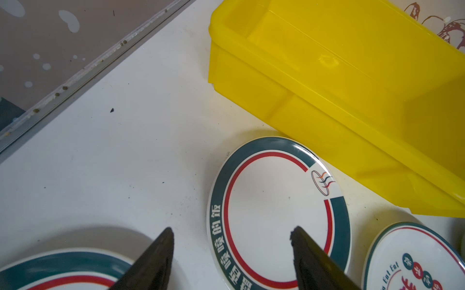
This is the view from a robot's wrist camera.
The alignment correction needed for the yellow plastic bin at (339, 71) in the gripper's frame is 21.5 centimetres right and 5.9 centimetres up.
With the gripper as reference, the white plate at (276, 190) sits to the right.
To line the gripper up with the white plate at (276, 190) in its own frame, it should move 6.2 centimetres right and 6.3 centimetres down.
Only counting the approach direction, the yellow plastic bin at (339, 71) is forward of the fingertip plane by 27.6 centimetres.
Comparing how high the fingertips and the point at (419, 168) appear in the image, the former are lower.
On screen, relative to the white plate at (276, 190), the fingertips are lower.
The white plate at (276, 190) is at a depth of 21.5 centimetres.
